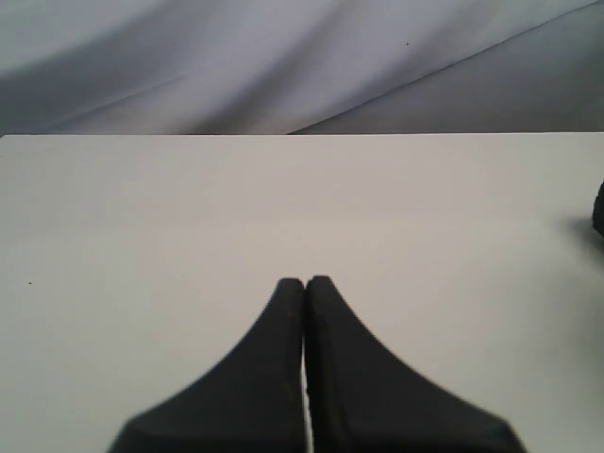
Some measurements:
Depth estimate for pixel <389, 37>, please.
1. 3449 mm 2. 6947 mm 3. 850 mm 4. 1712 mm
3
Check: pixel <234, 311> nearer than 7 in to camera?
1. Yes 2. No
2
